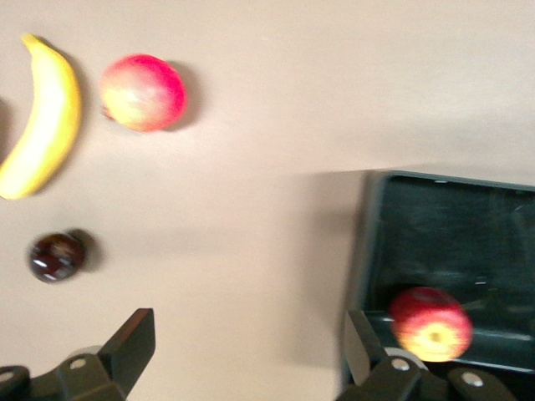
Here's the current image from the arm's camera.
What is the depth gap between the gripper fingertips and the small dark fruit @ column 58, row 256, along the approach direction only? Answer in centimetres.
=> 20.6 centimeters
What is the depth gap between the gripper fingertips and the box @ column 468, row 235, along the approach direction only? Answer in centimetres.
=> 20.1 centimeters
What is the depth gap between the gripper fingertips and the deep-red round fruit @ column 143, row 93, along the approach direction only? Answer in centimetres.
=> 14.9 centimeters
What is the depth gap between the gripper fingertips and the apple, along the approach direction only? Answer in centimetres.
=> 15.2 centimeters
The small dark fruit @ column 58, row 256 sideways from the fingers: how far? Answer in centimetres.
=> 23.5 centimeters to the left
The deep-red round fruit @ column 143, row 93 — how much sideways and how much up or down to line up? Answer in centimetres.
=> 10.8 centimeters to the left / 15.3 centimeters up
From the wrist cam's point of view, where is the box relative to the gripper's aim, horizontally and vertically? Answer in centimetres.
=> 23.4 centimeters to the right / 1.0 centimeters up
